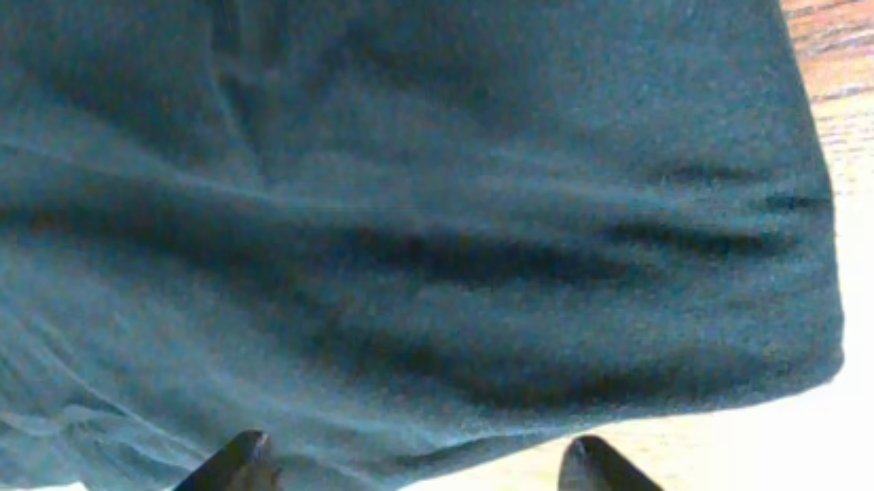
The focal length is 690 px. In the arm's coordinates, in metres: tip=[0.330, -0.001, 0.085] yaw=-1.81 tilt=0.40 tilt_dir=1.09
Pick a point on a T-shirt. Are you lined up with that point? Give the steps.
T-shirt: at (284, 136)
Where the gripper would land: (540, 271)
Gap right in the image ≈ -0.062 m
Gap up in the image ≈ 0.028 m
Image right, in the arm's axes = (cos(yaw), sin(yaw)) = (cos(-1.81), sin(-1.81)) = (-0.237, -0.972)
Image up, in the arm's axes = (-sin(yaw), cos(yaw)) = (0.972, -0.237)
Move = gap right × image right + gap up × image up = -0.062 × (-0.237, -0.972) + 0.028 × (0.972, -0.237) = (0.042, 0.054) m
New position = tip + move = (0.330, -0.001) + (0.042, 0.054) = (0.372, 0.053) m
Length of the move = √(0.042² + 0.054²) = 0.068 m
Lined up (within 0.02 m)? 0.068 ≥ 0.02, so no
